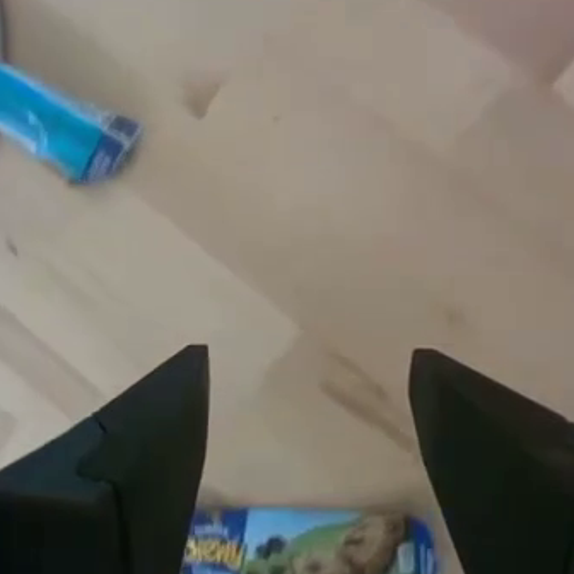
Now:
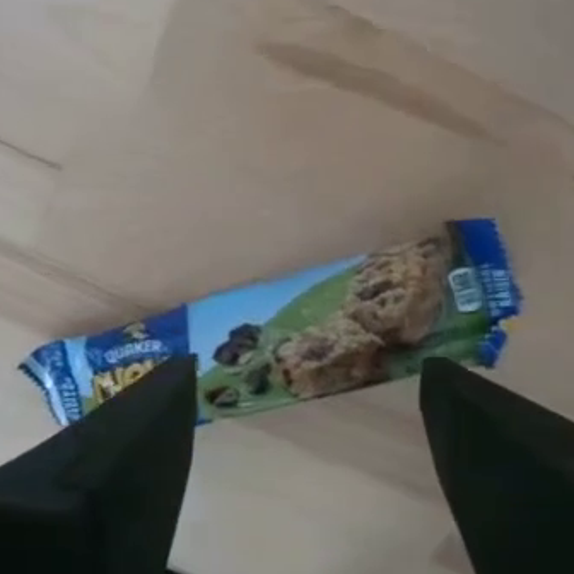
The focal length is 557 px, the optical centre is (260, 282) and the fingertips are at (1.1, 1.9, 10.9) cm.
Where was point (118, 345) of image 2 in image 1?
[203, 524]
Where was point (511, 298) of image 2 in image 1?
[432, 572]
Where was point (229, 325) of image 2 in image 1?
[269, 533]
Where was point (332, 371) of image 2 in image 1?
out of view
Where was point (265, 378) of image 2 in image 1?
out of view
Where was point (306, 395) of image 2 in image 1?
out of view
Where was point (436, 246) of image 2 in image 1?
[394, 528]
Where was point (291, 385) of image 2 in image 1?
out of view
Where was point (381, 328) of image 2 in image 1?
[353, 566]
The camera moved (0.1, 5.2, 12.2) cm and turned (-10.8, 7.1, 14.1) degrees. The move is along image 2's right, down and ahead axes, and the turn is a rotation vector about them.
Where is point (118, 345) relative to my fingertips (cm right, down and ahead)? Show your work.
Match in image 1: (203, 524)
Lens distortion: small
With the camera's turn undone = (203, 524) rotated by (10.8, -7.1, -14.1) degrees = (184, 425)
Shift in y = 425 - 345 = 80 px
Pixels from centre = 425 - 282 = 143 px
Depth = (focal length * move down - pixels from centre * move ahead) / shift = (557 * 5.2 - 143 * 12.2) / 80 = (2896.4 - 1744.6) / 80 = 1151.8 / 80 = 14.4 cm
Right of the camera = (x - centre x) * depth / focal length = (118 - 260) * 14.4 / 557 = -3.7 cm
Down from the camera = (y - centre y) * depth / focal length = (345 - 282) * 14.4 / 557 = 1.6 cm
Offset = (right, down, depth) - fingertips = (-3.7, 1.6, 14.4) - (1.1, 1.9, 10.9) = (-4.8, -0.3, 3.5) cm
If I closed now, would that point be between the fingertips? no
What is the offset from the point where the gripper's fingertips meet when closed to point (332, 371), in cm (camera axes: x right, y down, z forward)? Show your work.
Match in image 1: out of view, so can't triangulate
Depth by eye: about 12.3 cm
Right of the camera = (x - centre x) * depth / focal length = (332 - 260) * 12.3 / 557 = 1.6 cm
Down from the camera = (y - centre y) * depth / focal length = (371 - 282) * 12.3 / 557 = 2.0 cm
Offset = (right, down, depth) - fingertips = (1.6, 2.0, 12.3) - (1.1, 1.9, 10.9) = (0.5, 0.1, 1.4) cm
If I closed now, would that point be between the fingertips? maybe
